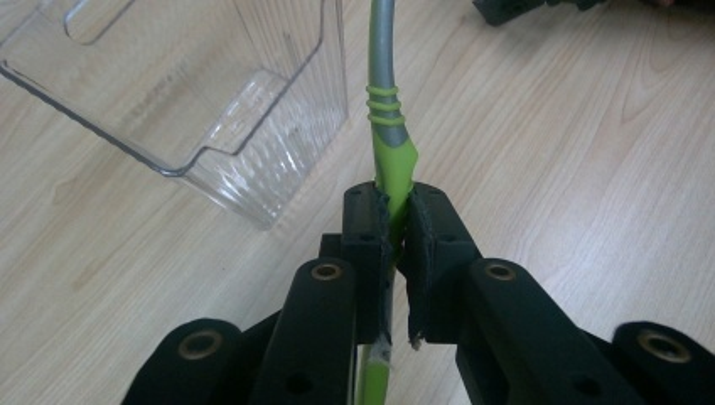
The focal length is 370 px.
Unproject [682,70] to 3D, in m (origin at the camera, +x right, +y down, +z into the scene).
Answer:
(0.217, -0.089, 0.244)

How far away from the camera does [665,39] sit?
25.2 cm

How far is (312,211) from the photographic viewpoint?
0.231 metres

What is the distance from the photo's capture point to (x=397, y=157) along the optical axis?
9.6 centimetres

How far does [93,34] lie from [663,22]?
0.350 m

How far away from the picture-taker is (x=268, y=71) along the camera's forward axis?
26.4 cm

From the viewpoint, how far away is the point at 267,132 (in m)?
0.164

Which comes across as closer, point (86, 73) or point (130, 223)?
point (86, 73)

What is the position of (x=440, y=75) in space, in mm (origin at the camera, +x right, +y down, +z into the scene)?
(58, -89, 254)

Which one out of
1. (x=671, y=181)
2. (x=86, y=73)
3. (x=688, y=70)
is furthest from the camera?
(x=688, y=70)

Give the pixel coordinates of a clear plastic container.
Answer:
(189,102)

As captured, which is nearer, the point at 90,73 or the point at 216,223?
the point at 90,73

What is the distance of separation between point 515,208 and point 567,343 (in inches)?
7.13

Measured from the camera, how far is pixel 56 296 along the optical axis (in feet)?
0.744

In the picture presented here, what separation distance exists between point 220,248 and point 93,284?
0.083 metres

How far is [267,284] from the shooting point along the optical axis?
8.63 inches

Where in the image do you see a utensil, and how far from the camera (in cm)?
(392, 159), 9.6 cm

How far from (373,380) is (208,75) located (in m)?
0.208

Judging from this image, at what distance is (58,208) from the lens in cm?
24.5
